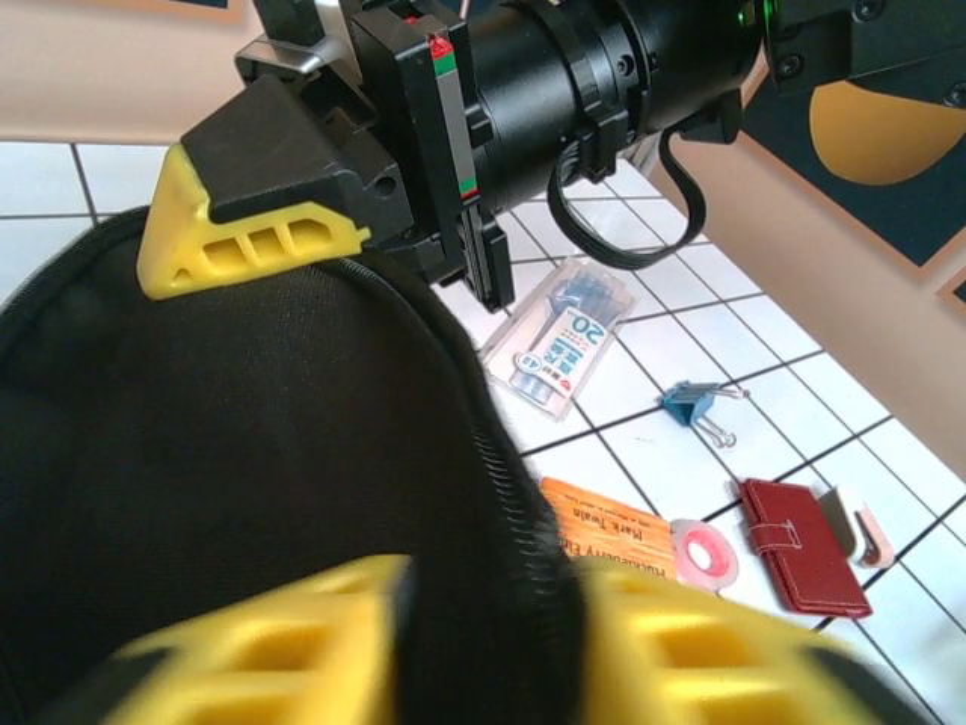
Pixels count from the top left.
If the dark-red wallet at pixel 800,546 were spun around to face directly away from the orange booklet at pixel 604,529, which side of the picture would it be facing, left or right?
right
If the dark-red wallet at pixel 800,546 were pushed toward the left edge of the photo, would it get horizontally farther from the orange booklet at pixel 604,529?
no
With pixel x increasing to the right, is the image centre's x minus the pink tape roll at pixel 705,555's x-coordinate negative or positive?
negative
